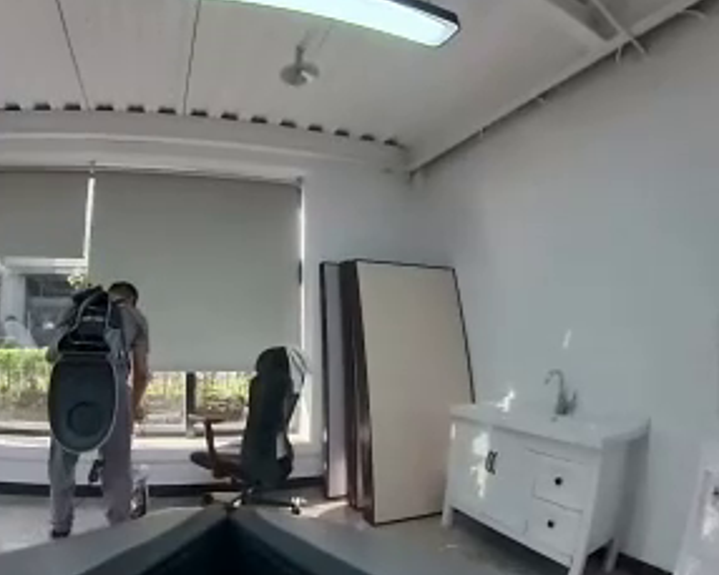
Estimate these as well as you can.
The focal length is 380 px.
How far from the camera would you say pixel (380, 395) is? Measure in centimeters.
258.1 cm from the camera.

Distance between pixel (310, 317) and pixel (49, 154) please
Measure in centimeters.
It's about 246.4 cm.

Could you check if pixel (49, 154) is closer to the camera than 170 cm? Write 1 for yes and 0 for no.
0

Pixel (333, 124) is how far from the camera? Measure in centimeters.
Depth: 306.5 cm.

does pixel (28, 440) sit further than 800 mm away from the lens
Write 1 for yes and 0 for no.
1

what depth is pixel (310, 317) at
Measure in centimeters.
Its depth is about 310.5 cm.

